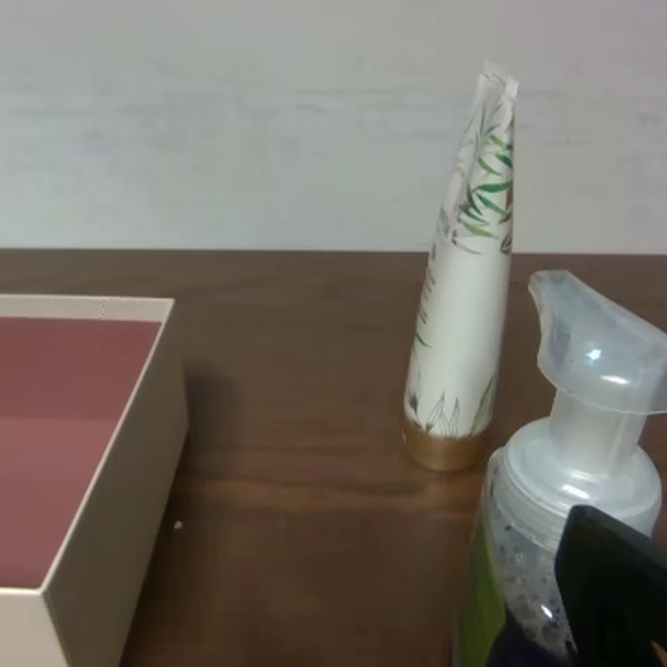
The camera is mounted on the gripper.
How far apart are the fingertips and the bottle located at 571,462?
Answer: 11 centimetres in a straight line.
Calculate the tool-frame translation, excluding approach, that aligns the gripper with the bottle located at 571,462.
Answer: You'd move 8 centimetres to the right and 3 centimetres down.
